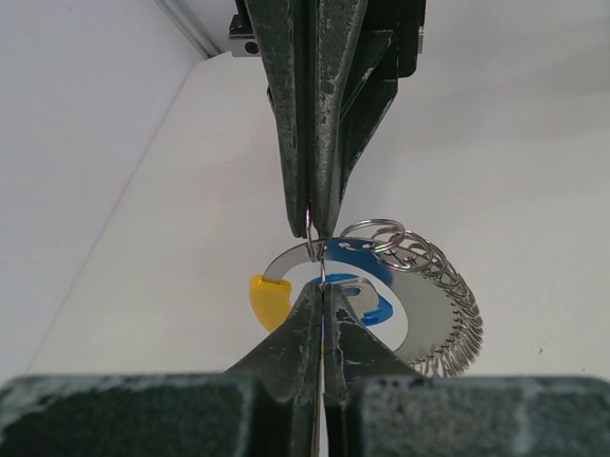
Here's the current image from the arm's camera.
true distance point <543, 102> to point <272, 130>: 337 millimetres.
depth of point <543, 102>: 398 millimetres.
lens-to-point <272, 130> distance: 617 millimetres.
